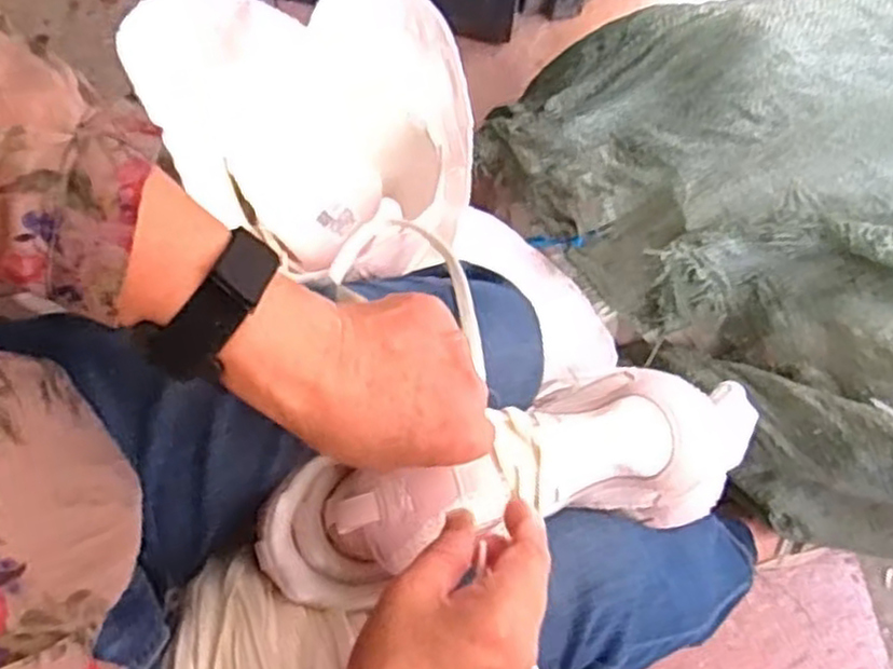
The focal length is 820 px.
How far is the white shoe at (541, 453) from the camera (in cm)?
45.4
